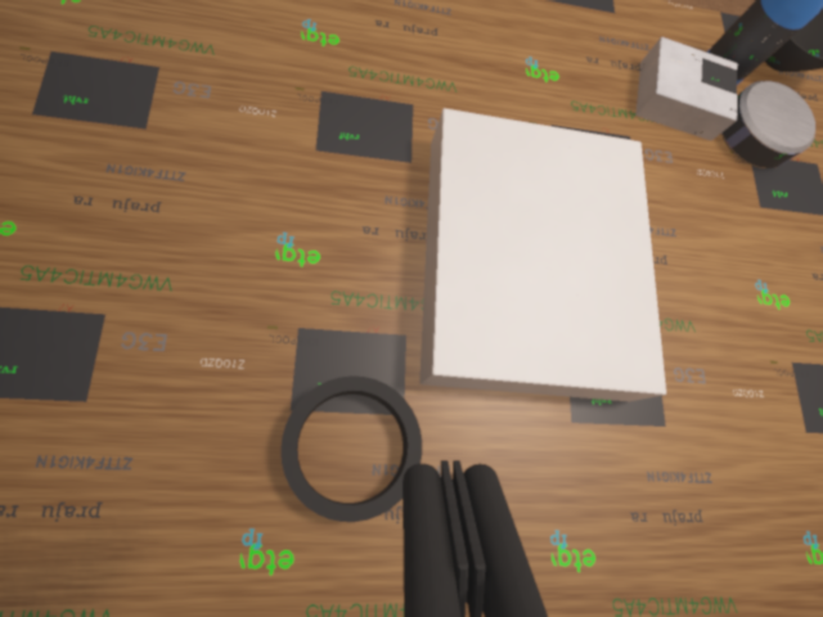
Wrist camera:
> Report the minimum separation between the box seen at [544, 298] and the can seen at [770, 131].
14.1 cm
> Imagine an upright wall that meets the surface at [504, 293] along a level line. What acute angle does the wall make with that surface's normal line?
0 deg
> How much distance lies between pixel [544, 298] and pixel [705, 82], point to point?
30.9 cm
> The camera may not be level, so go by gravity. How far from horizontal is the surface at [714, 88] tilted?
0 deg
